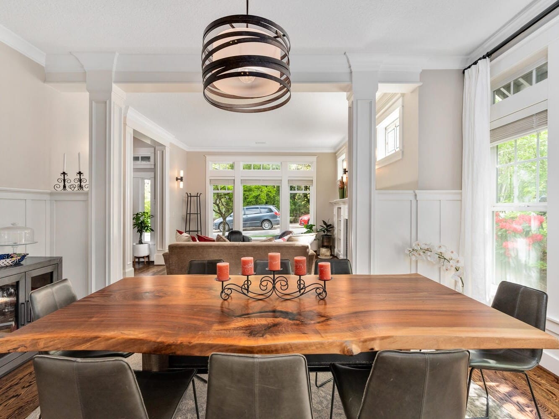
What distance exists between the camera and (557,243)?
2.20m

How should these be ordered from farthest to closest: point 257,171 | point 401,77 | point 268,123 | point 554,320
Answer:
point 257,171
point 268,123
point 401,77
point 554,320

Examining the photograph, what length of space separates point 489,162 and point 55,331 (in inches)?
135

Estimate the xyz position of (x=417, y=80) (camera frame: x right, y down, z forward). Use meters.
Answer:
(1.44, -1.35, 3.21)

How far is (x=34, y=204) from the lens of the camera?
120 inches

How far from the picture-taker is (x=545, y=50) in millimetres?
2352

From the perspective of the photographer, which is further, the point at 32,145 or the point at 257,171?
the point at 257,171

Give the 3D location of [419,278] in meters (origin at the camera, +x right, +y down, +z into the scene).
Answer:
(1.00, 0.49, 2.17)

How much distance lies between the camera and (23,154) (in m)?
2.92

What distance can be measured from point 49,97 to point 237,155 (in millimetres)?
4809

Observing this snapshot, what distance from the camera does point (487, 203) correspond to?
2877 mm

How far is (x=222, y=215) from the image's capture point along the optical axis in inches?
313

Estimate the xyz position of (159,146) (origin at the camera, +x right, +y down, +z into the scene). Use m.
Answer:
(-2.45, -1.30, 6.28)

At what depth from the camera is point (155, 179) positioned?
634 centimetres

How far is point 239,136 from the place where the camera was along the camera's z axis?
21.7ft

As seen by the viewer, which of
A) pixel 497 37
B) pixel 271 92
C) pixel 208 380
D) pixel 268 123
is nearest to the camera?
pixel 208 380

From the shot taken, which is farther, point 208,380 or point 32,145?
point 32,145

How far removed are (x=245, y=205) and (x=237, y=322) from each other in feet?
22.3

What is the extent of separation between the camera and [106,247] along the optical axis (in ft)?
10.3

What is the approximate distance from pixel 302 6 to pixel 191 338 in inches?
95.8

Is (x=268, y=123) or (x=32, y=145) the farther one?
(x=268, y=123)

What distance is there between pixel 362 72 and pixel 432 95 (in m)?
0.81

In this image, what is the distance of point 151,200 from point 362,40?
5731 mm
